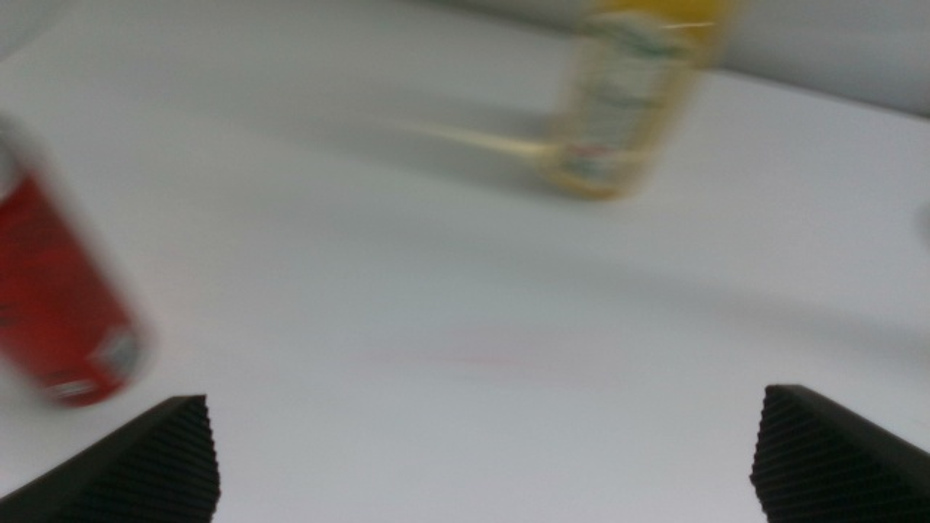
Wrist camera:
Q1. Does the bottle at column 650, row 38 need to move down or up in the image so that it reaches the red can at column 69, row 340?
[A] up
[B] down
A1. B

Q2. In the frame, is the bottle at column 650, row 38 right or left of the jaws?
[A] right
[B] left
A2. A

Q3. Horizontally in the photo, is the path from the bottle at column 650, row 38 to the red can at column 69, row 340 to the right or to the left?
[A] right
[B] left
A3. B

